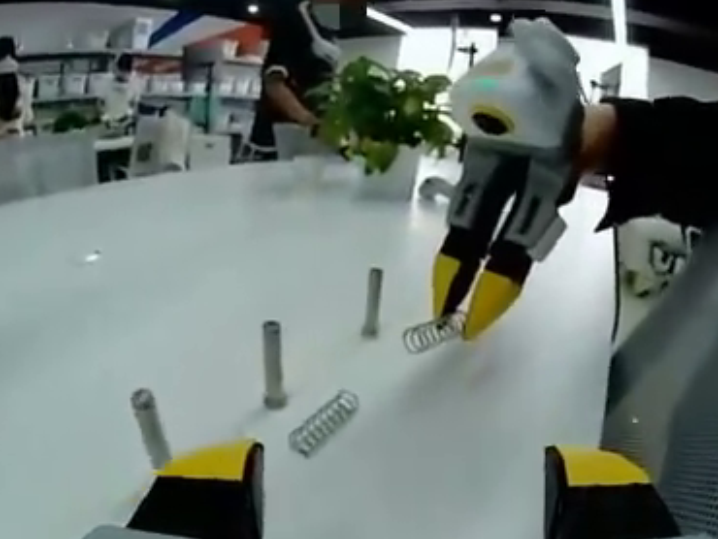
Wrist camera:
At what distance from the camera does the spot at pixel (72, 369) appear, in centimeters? 25.4 centimeters
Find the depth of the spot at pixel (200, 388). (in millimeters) 261 millimeters
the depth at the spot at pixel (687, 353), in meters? 0.219 meters
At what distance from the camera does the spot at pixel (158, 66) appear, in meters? 3.758 meters
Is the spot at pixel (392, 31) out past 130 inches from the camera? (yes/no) Yes
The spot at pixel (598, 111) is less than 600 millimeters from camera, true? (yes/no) Yes
